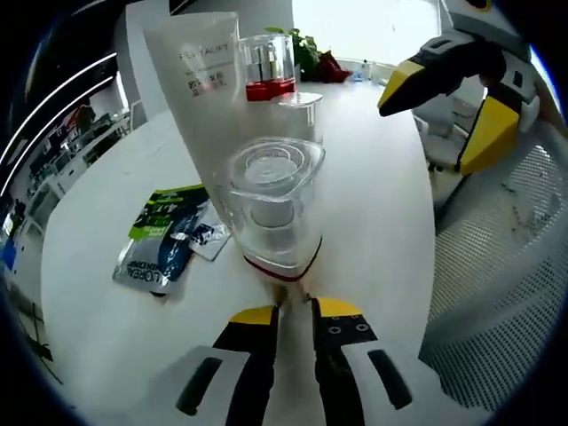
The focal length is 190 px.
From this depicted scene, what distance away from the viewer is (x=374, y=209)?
0.19 meters

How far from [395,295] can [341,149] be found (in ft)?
0.76

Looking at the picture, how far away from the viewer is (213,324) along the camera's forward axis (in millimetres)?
124

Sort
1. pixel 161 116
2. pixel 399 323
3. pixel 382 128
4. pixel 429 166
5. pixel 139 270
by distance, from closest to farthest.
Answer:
pixel 399 323, pixel 139 270, pixel 382 128, pixel 161 116, pixel 429 166

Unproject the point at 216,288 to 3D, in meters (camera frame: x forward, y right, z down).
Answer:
(0.146, -0.062, 0.066)

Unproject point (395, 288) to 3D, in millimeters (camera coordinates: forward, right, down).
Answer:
(132, 91, 64)

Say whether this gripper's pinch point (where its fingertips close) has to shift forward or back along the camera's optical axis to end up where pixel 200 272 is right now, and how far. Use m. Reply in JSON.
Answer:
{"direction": "forward", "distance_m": 0.032}

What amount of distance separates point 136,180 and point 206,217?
0.815 ft

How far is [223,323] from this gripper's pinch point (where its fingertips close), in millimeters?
61

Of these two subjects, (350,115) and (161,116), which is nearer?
(350,115)

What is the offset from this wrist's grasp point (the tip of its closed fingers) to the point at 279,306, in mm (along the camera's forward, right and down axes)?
(10, -4, 22)

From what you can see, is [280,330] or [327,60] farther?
[327,60]

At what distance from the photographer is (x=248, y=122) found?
104 millimetres

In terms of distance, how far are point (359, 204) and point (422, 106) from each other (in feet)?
5.00

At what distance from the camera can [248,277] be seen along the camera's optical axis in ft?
0.50

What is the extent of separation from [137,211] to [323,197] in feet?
0.90

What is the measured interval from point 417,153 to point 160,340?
0.45 m

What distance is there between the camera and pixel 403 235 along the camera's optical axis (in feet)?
0.55

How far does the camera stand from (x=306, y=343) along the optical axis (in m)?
0.11

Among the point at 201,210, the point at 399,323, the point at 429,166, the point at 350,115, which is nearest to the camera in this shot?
the point at 399,323

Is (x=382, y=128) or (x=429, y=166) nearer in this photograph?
(x=382, y=128)

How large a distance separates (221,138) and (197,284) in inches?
5.02

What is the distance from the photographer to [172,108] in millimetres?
71

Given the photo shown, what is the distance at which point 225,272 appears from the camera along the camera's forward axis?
0.16 meters

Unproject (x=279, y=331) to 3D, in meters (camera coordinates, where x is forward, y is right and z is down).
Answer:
(0.120, -0.007, 0.088)

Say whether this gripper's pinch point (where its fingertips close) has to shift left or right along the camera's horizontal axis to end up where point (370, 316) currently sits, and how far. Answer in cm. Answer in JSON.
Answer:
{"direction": "right", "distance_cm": 6.7}

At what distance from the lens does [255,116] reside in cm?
10.5
